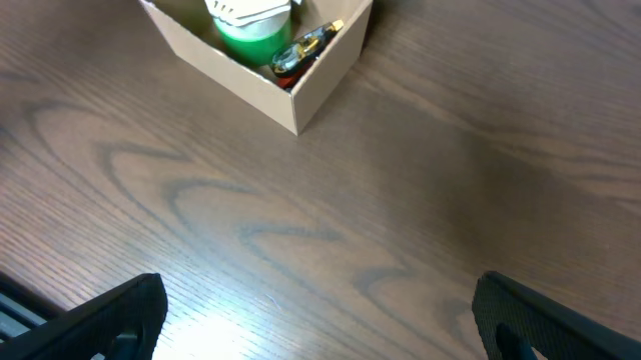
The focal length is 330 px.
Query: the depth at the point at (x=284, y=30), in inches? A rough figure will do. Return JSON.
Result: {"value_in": 15}
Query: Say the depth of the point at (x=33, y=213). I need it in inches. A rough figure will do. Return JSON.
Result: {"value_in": 14}
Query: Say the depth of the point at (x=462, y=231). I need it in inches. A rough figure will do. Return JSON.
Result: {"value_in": 14}
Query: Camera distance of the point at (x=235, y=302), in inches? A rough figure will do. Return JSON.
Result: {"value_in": 13}
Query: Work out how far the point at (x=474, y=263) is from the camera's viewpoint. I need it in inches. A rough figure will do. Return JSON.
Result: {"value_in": 14}
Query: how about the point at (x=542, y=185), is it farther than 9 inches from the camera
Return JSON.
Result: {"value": true}
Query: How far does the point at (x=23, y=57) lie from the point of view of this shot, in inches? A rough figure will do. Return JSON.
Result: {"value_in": 16}
